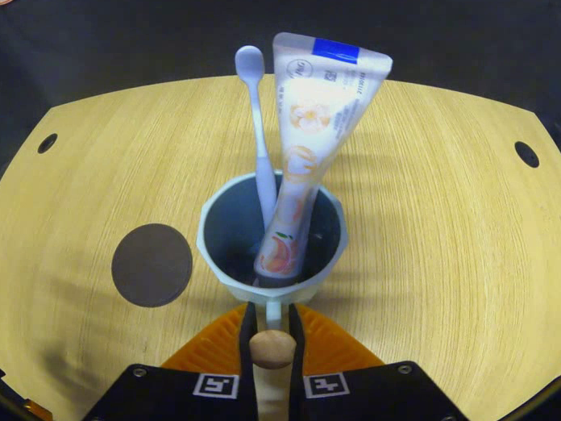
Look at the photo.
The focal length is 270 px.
**Question:** Could you work out the distance between the point at (x=139, y=217) and the point at (x=476, y=208) in inches? Number only.
**Answer:** 14.9

**Question:** What distance is the point at (x=240, y=319) from the camera at in inches? Number only.
**Answer:** 4.7

**Question:** The point at (x=72, y=134): less than 30 in from camera? Reply YES or NO.
**Answer:** YES

